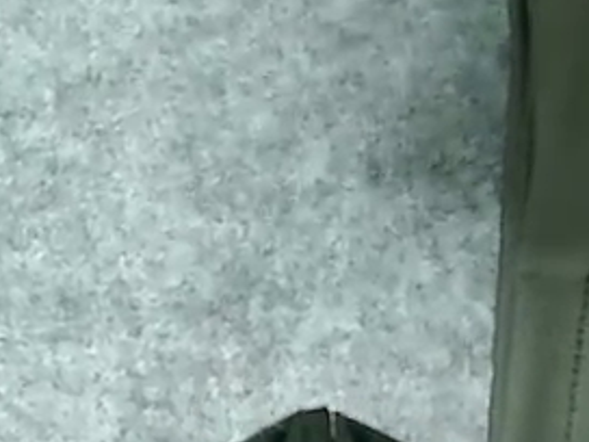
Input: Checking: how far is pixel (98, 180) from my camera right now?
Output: 0.171m
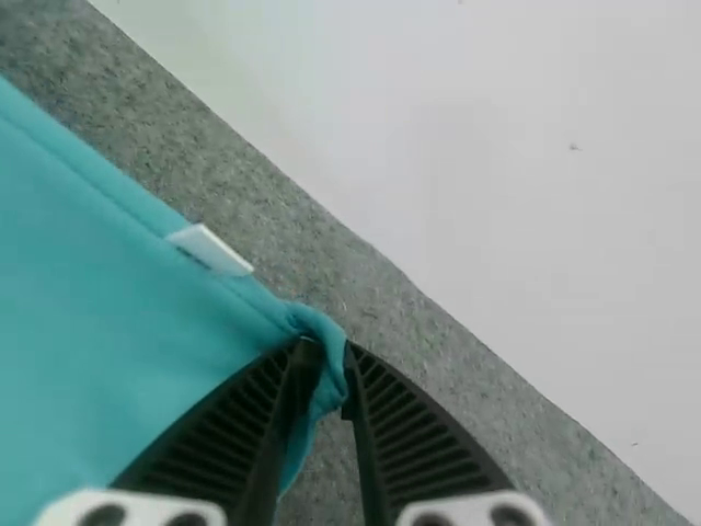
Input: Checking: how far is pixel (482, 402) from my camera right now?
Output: 0.305m
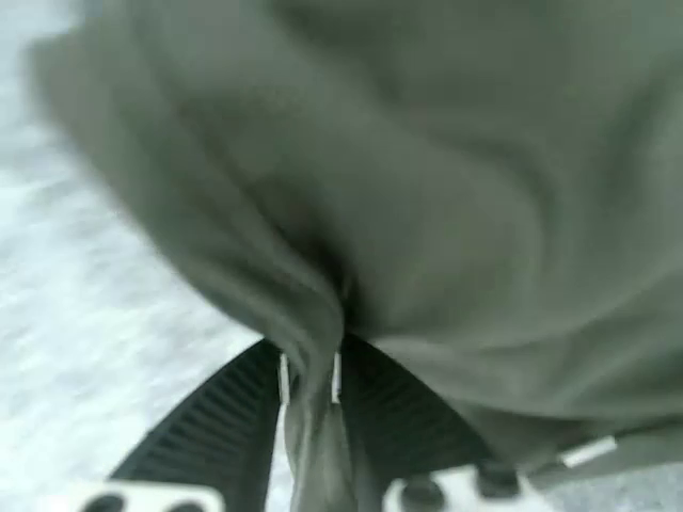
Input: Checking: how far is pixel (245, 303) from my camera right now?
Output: 0.109m
